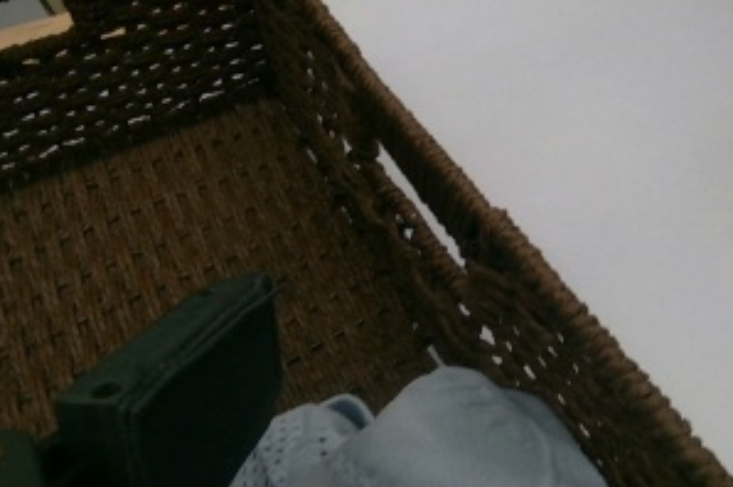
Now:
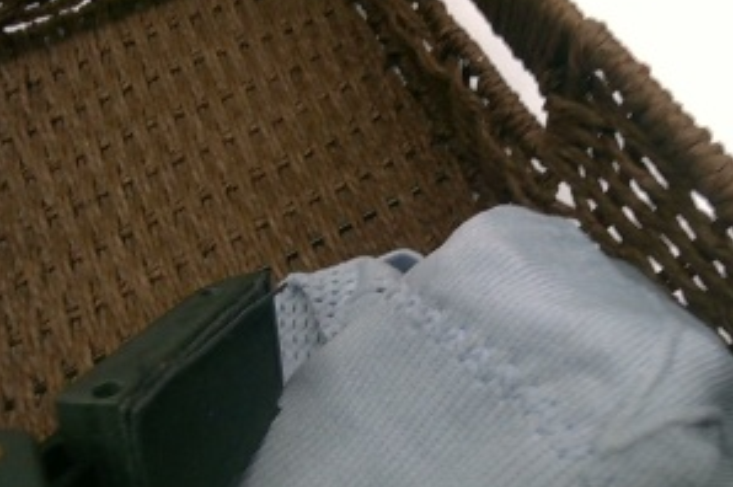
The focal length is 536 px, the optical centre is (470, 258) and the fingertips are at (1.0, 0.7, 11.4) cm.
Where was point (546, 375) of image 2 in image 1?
out of view
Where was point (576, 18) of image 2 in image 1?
[483, 207]
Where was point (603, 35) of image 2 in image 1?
[505, 223]
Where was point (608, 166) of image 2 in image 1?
[518, 318]
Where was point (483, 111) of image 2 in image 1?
[416, 260]
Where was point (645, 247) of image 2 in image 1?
[552, 385]
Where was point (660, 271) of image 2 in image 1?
[565, 408]
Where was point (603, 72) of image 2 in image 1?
[506, 251]
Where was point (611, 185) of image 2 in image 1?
[521, 334]
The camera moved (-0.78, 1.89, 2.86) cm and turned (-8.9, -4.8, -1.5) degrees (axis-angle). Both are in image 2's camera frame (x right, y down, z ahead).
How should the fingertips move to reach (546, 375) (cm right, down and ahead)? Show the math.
Same point in image 1: out of view, so can't triangulate
Estimated depth ≈ 7.9 cm
Right of the camera = (x - centre x) * depth / focal length = (546 - 470) * 7.9 / 536 = 1.1 cm
Down from the camera = (y - centre y) * depth / focal length = (375 - 258) * 7.9 / 536 = 1.7 cm
Offset = (right, down, depth) - fingertips = (1.1, 1.7, 7.9) - (1.0, 0.7, 11.4) = (0.1, 1.0, -3.5) cm
If I closed now, would that point be between the fingertips? maybe
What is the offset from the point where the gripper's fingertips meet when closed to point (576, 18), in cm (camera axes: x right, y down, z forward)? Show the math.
Same point in image 1: (483, 207)
Lens distortion: small
Without the rotation = (483, 207) rotated by (8.9, 4.8, 1.5) degrees = (532, 121)
Shift in y = 121 - 18 = 103 px
Pixels from centre = 121 - 258 = -137 px
Depth = (focal length * move down - pixels from centre * move ahead) / shift = (536 * 1.89 - (-137) * 2.86) / 103 = (1013.04 - (-391.82)) / 103 = 1404.86 / 103 = 13.6 cm
Right of the camera = (x - centre x) * depth / focal length = (576 - 470) * 13.6 / 536 = 2.7 cm
Down from the camera = (y - centre y) * depth / focal length = (18 - 258) * 13.6 / 536 = -6.1 cm
Offset = (right, down, depth) - fingertips = (2.7, -6.1, 13.6) - (1.0, 0.7, 11.4) = (1.7, -6.8, 2.2) cm
If I closed now, would that point be between the fingertips? no
